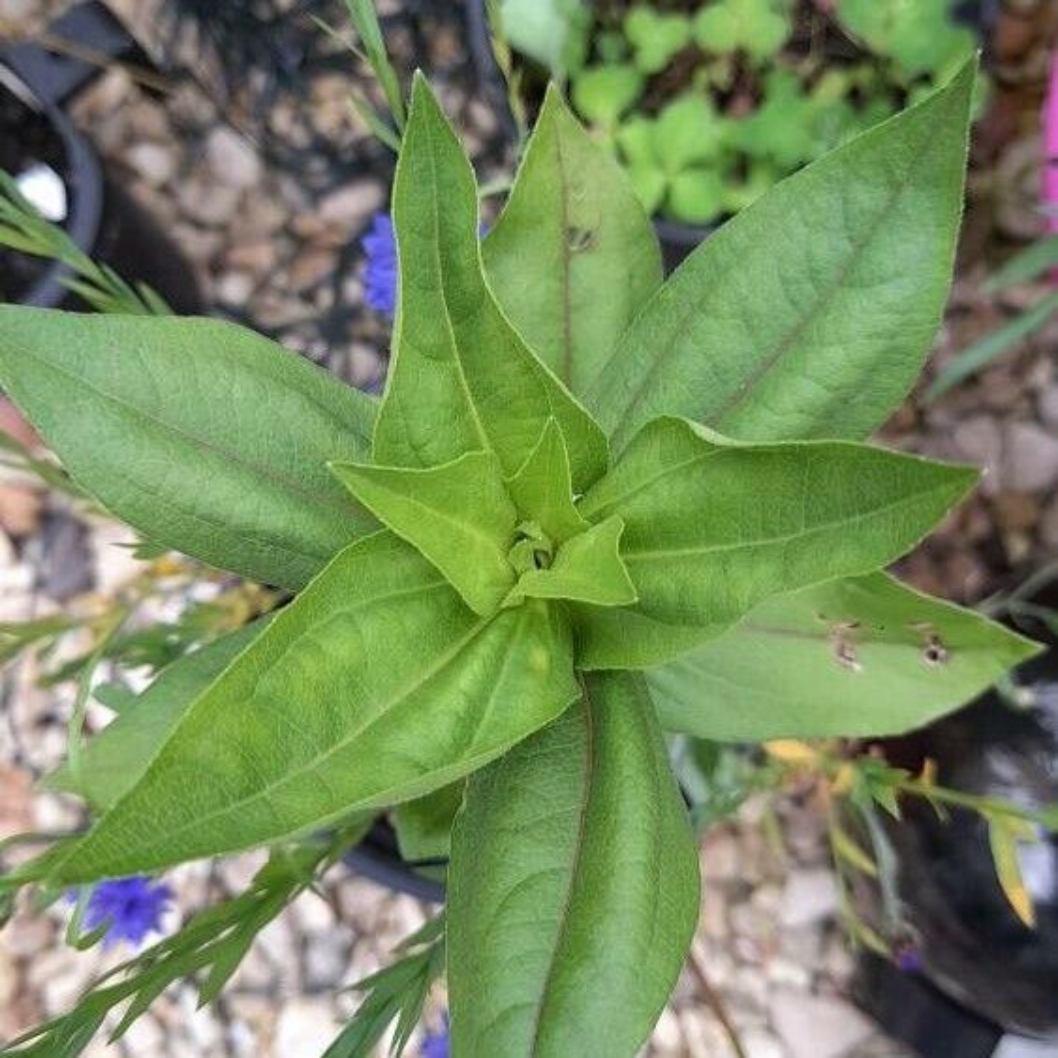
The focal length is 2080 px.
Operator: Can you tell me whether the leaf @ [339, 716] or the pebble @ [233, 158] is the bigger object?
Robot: The leaf
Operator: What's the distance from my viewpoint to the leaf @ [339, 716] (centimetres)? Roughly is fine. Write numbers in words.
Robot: Thirty-five centimetres
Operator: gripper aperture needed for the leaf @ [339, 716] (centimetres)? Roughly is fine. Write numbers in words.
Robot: Four centimetres
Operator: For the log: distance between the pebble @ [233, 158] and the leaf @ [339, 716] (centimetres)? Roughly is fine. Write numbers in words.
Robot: Forty-five centimetres
